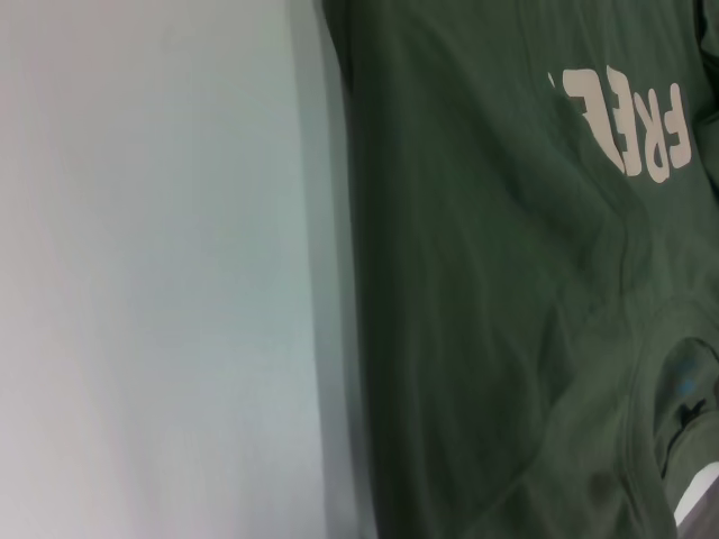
The surface at [273, 427] appears at a camera distance of 17 centimeters.
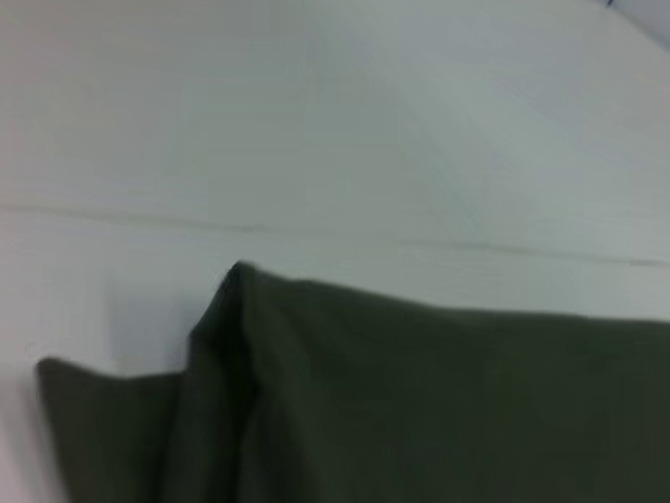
The surface at [102, 405] appears at a camera distance of 28 centimeters.
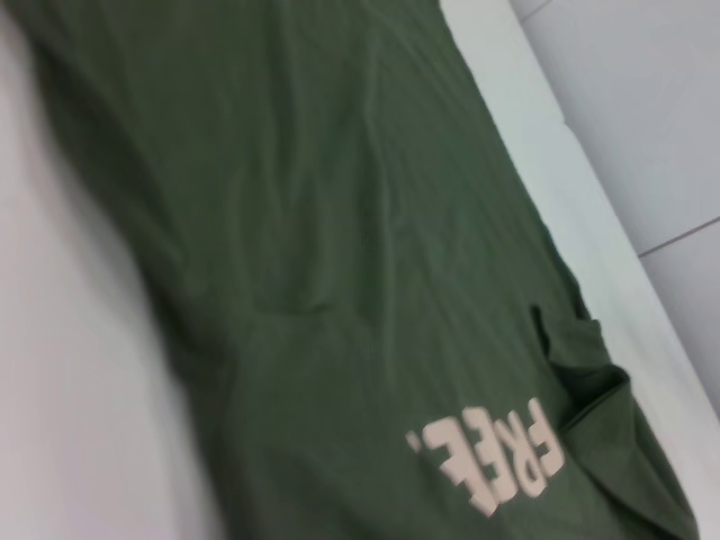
The surface at [54, 141] appears at a camera distance of 26 centimeters.
